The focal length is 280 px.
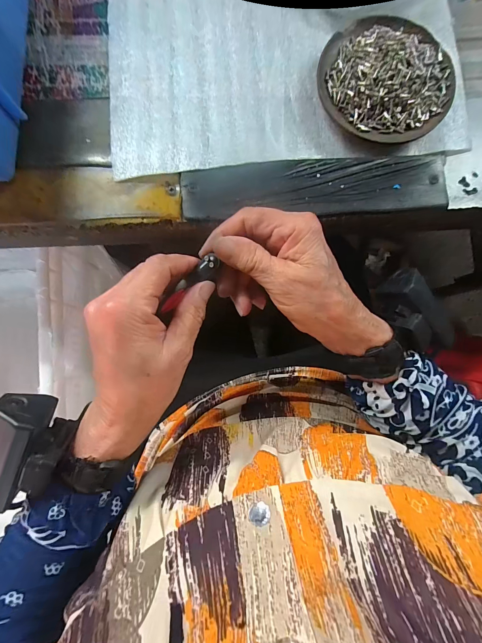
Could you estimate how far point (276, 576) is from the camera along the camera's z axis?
14.8 cm

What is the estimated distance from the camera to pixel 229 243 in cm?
19.1

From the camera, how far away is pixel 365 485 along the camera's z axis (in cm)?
17.5

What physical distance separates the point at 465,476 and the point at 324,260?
20.9 centimetres

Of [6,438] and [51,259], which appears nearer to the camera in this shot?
[6,438]

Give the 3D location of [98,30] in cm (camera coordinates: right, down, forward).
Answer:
(-13.2, -27.0, 26.3)

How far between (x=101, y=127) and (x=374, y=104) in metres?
0.24

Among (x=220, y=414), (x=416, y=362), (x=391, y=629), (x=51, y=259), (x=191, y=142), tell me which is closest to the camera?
(x=391, y=629)

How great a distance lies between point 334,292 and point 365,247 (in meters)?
0.82

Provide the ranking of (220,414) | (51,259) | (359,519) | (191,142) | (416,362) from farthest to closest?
(51,259)
(220,414)
(191,142)
(416,362)
(359,519)

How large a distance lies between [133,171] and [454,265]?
937 mm

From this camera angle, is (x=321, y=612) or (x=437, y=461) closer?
(x=321, y=612)

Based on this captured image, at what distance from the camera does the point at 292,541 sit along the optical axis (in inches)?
6.33

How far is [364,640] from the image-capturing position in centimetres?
12.6

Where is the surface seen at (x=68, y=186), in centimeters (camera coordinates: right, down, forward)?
(-15.1, -11.8, 24.7)

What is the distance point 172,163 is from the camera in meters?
0.24

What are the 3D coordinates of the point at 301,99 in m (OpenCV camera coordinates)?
(0.055, -0.202, 0.257)

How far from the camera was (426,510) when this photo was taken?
15.4cm

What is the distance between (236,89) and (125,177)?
130 millimetres

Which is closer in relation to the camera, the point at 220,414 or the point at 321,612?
the point at 321,612

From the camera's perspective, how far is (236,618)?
0.13m

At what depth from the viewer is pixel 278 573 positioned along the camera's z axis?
0.15 m

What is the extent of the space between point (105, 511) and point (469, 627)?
207mm
